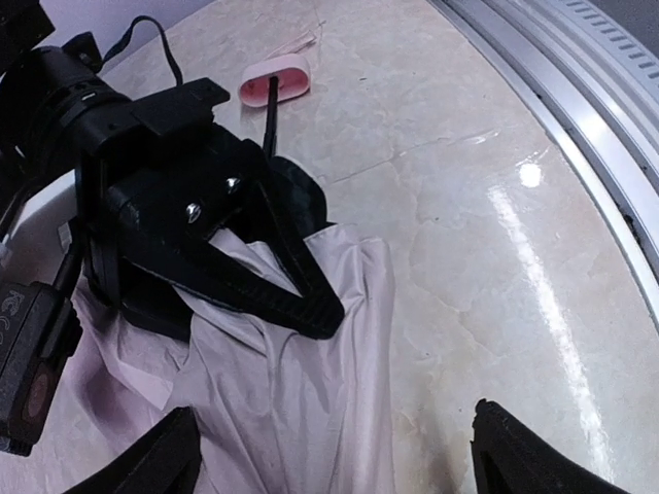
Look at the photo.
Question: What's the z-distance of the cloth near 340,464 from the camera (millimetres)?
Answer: Roughly 103 mm from the viewpoint.

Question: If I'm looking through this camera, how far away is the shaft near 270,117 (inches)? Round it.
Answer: The camera is 10 in from the shaft near 270,117.

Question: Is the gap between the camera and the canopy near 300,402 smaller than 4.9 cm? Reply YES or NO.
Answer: NO

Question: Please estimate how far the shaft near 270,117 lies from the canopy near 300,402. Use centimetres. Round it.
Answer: Roughly 20 cm.

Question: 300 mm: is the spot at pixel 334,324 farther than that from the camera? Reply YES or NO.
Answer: NO

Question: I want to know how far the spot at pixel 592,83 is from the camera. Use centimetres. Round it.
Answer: About 17 cm from the camera.

